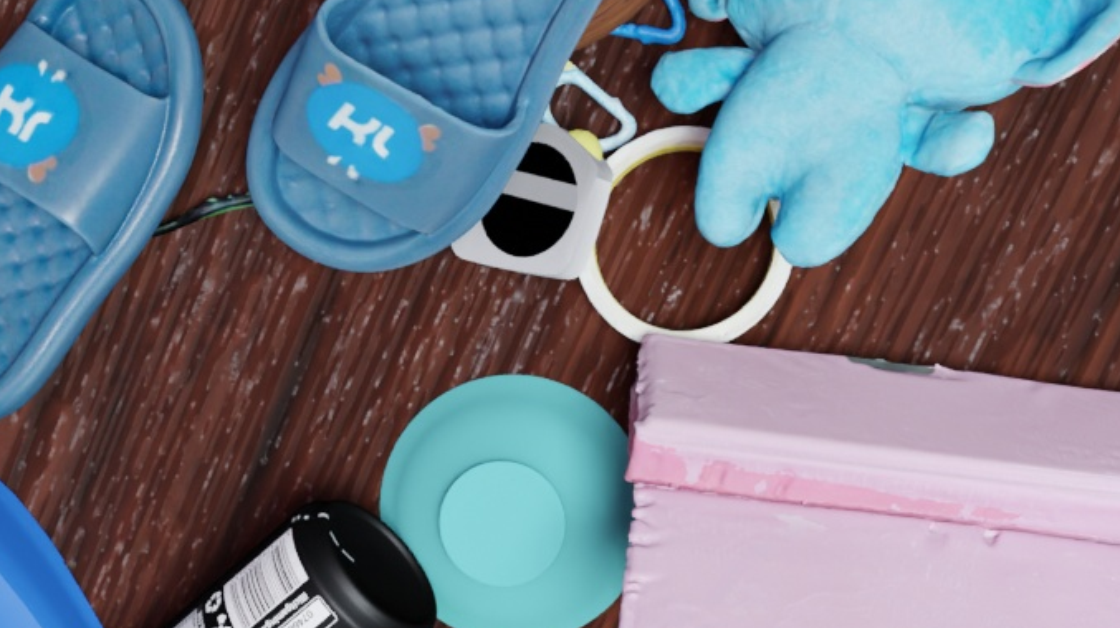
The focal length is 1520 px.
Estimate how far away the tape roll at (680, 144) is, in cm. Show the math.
Edge pixels: (684, 125), (684, 339)
Real size ≈ 9.2 cm
Size in the image = 339 - 125 = 214 px
Distance = focal length * real size / size in the image = 1520 * 9.2 / 214 = 65.3 cm
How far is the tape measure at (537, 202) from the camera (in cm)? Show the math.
Edge pixels: (589, 132), (489, 267)
Real size ≈ 7.1 cm
Size in the image = sqrt((589 - 489)^2 + (267 - 132)^2) = 168 px
Distance = focal length * real size / size in the image = 1520 * 7.1 / 168 = 64.2 cm
